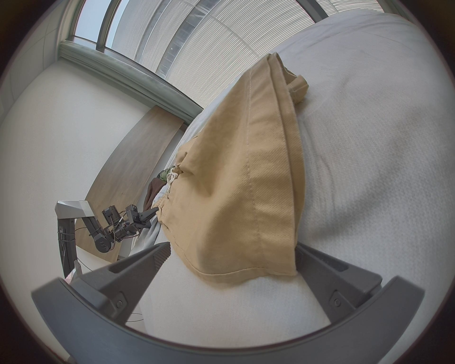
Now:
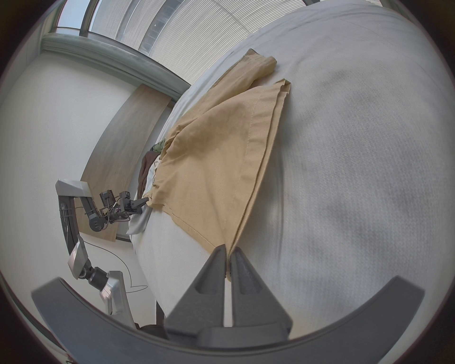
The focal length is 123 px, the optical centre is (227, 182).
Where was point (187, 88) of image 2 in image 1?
[200, 112]
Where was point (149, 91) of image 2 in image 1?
[163, 113]
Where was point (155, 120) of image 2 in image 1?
[167, 142]
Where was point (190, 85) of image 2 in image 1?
[202, 109]
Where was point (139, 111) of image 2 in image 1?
[151, 132]
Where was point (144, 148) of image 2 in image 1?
[154, 170]
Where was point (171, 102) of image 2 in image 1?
[183, 125]
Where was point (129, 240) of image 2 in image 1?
hidden
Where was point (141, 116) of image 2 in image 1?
[152, 137]
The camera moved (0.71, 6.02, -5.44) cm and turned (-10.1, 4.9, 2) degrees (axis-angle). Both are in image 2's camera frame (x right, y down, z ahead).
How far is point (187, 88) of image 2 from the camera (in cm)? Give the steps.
Same point in image 1: (200, 112)
Lens distortion: too large to triangulate
Estimated depth: about 106.1 cm
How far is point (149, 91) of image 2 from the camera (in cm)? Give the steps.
Same point in image 1: (163, 113)
Lens distortion: too large to triangulate
Estimated depth: about 99.1 cm
